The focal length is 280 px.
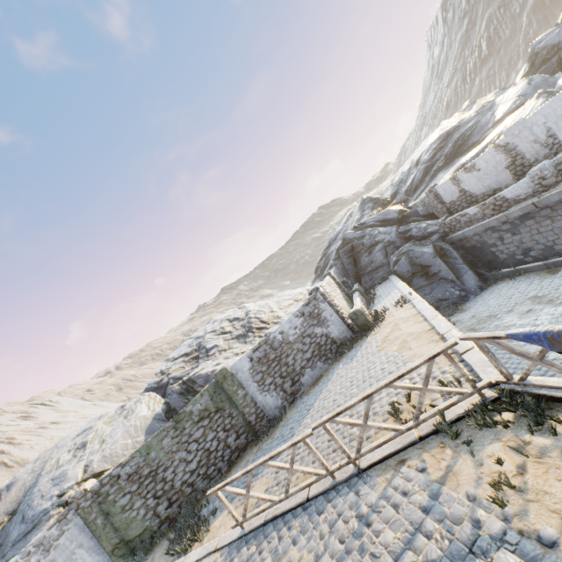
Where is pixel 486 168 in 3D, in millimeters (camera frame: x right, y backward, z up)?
(10637, -14516, 5829)

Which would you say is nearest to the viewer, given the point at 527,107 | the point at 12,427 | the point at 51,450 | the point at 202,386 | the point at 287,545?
the point at 287,545

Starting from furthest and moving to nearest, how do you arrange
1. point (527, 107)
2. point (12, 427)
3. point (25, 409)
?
point (25, 409), point (12, 427), point (527, 107)

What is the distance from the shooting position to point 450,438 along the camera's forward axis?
197 inches

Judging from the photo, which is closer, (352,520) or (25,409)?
(352,520)

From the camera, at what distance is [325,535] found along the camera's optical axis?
515cm

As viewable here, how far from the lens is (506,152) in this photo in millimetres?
13281

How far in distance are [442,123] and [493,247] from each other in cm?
2216

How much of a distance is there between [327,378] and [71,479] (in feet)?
37.1

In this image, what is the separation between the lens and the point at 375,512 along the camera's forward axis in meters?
4.81

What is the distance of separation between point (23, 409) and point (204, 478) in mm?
71945

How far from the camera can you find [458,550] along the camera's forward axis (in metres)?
3.51

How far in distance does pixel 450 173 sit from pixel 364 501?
23873mm

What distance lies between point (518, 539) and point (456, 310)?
15.5 meters

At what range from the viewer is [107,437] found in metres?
13.4

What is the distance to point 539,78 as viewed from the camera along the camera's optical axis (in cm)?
2261

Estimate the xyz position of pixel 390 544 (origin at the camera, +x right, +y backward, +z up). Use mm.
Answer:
(1622, -4168, -3914)

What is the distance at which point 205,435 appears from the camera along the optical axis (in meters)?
11.4

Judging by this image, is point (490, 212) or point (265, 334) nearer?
point (490, 212)

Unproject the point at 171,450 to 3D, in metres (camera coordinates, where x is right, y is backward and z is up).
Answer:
(-4.29, -11.02, -6.63)

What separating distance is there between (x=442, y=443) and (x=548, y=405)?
66.7 inches

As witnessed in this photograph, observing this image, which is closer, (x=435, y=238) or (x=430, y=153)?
(x=435, y=238)

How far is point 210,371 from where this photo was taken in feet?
47.3
